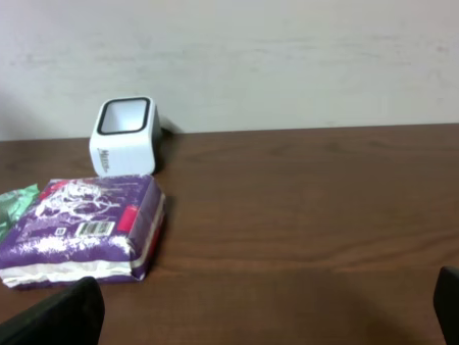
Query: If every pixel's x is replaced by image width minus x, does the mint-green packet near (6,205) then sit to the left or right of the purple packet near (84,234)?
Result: right
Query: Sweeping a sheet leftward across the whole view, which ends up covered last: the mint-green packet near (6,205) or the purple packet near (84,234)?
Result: the mint-green packet
